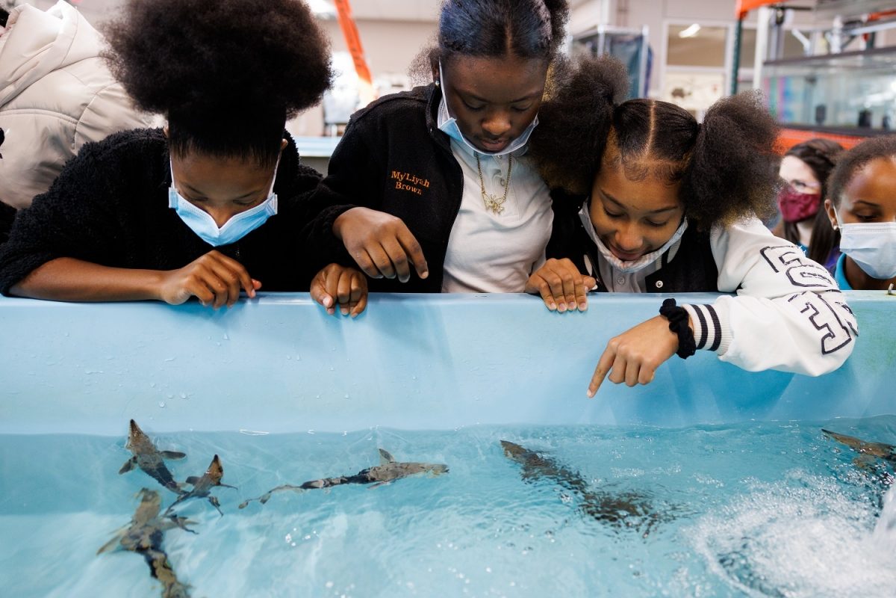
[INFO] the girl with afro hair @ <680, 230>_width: 0.43 m
